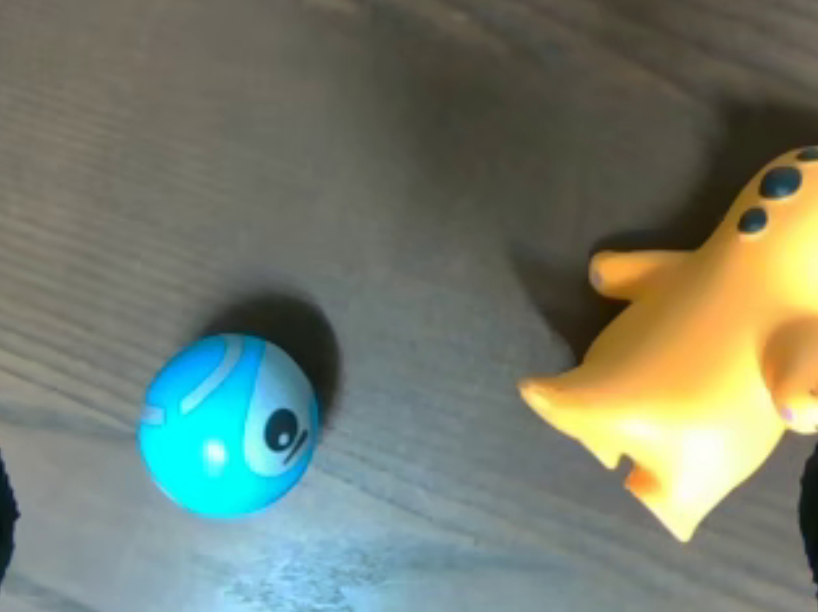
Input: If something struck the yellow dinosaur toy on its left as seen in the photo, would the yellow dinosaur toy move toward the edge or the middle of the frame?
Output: the edge
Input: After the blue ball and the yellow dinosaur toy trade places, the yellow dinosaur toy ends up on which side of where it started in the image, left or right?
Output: left
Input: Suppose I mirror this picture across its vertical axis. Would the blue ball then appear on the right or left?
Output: right
